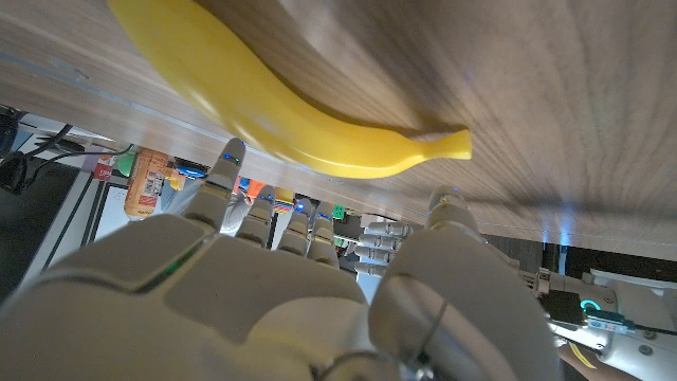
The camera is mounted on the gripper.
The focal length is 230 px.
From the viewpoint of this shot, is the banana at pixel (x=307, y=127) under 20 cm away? yes
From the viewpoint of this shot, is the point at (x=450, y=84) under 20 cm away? yes
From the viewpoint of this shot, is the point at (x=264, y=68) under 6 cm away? no
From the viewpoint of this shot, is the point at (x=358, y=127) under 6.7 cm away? no
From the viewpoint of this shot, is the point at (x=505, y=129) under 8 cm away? no
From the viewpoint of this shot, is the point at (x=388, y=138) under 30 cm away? yes
